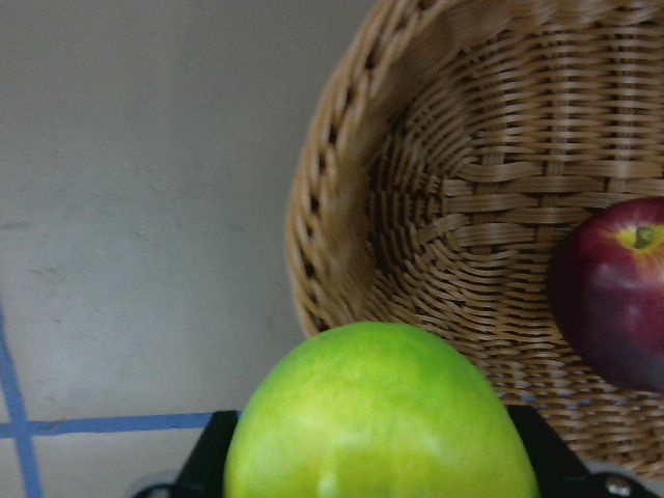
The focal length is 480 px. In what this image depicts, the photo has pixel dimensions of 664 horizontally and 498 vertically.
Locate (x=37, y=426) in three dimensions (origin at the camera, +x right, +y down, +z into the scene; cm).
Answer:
(-16.9, 10.1, 27.3)

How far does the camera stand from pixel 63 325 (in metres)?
0.26

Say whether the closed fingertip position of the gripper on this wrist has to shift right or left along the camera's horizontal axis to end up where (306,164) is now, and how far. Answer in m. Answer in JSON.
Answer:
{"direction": "left", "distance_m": 0.022}

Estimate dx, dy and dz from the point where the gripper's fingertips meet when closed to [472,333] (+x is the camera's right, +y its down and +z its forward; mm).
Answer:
(63, -12, 100)

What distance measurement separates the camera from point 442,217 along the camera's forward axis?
244 millimetres

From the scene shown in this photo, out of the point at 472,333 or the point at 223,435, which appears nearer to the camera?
the point at 223,435

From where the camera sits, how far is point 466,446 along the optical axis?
4.95 inches

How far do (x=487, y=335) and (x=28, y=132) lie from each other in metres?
0.25

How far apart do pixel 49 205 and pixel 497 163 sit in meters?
0.22

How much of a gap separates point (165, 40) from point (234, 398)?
7.51 inches

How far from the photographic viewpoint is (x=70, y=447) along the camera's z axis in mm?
278

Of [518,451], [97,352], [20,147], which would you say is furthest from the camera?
[97,352]

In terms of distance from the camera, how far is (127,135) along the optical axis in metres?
0.23

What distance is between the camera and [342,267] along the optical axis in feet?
0.67

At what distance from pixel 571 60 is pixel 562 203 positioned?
7.0 cm

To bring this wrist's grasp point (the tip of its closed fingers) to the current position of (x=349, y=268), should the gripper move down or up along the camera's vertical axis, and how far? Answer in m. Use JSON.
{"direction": "up", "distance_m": 0.049}

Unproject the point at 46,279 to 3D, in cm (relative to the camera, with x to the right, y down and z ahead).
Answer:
(-15.0, 1.6, 25.0)

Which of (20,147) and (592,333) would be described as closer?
(592,333)

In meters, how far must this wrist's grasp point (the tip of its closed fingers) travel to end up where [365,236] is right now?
0.10

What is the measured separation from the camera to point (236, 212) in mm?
246

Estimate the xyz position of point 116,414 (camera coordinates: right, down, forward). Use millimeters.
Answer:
(-124, 94, 274)

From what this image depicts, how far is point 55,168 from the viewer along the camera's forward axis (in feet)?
0.77

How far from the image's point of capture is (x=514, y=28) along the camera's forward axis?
0.727ft

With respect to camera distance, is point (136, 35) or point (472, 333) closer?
point (136, 35)

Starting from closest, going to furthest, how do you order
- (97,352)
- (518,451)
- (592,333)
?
(518,451)
(592,333)
(97,352)

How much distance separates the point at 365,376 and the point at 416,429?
19mm
